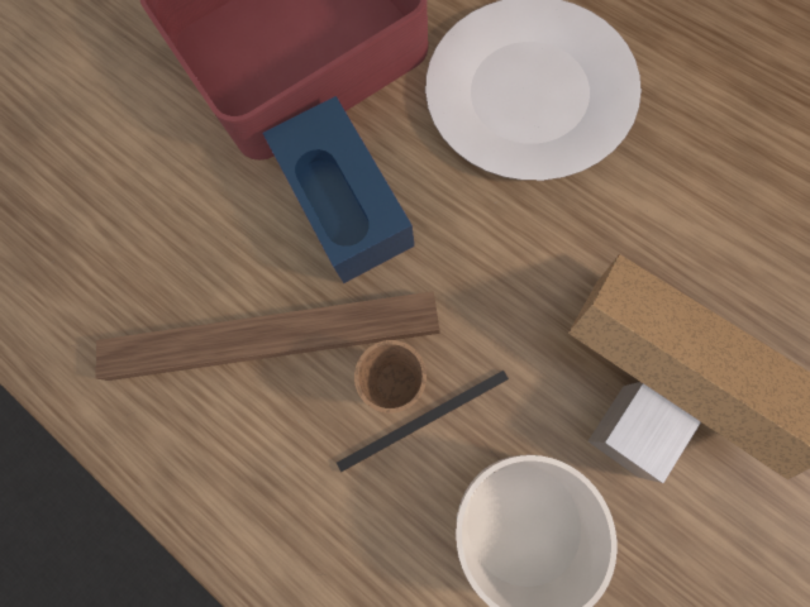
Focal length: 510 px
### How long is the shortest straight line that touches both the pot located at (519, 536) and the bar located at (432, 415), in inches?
2 inches

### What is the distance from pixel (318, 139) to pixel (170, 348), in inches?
8 inches

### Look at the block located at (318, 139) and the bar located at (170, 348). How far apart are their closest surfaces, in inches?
1 inch

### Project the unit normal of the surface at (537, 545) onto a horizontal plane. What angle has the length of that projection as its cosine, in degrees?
90°

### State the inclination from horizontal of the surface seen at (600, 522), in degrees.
86°

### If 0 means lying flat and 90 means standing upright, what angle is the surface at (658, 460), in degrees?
0°

